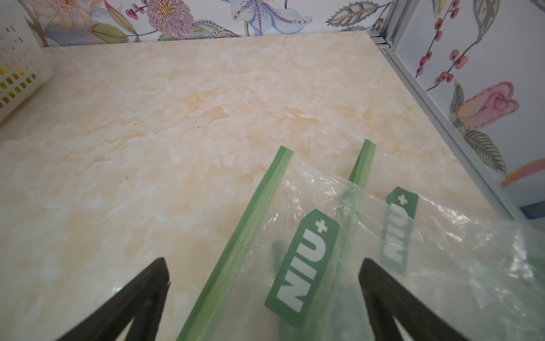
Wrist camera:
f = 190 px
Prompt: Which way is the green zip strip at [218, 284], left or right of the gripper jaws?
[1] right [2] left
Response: 2

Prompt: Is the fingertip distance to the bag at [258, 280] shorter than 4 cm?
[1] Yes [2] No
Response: 2

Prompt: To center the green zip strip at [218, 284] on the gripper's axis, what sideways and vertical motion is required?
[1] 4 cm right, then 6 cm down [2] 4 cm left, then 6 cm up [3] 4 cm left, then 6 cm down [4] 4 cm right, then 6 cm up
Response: 3

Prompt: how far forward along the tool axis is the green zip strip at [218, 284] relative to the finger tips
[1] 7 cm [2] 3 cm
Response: 2

